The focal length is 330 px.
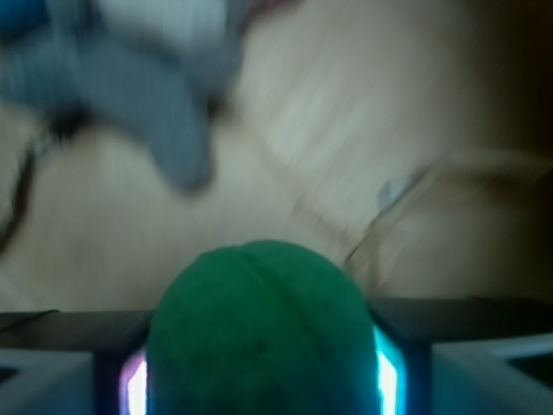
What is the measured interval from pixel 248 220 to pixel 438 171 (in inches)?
2.68

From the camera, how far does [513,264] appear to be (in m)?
0.119

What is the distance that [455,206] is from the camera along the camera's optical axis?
118 mm

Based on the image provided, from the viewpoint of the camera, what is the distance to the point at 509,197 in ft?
0.388

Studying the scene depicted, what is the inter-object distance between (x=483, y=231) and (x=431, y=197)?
2.3cm

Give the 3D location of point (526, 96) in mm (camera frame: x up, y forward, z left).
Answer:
(38, 114, -87)

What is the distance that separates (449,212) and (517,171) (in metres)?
0.029

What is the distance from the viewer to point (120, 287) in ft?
0.380

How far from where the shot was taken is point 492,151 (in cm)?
11.7

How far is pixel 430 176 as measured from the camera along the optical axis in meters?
0.117

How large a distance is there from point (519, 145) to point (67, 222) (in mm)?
164

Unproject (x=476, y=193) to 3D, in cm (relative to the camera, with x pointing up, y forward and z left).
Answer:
(0.5, 11.8, -7.0)

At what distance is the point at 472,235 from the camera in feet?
0.389

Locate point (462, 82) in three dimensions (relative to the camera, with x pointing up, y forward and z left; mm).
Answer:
(43, 115, -64)

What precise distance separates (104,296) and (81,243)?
0.85 inches

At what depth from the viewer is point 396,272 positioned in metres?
0.118

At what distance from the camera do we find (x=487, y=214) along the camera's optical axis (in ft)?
0.388
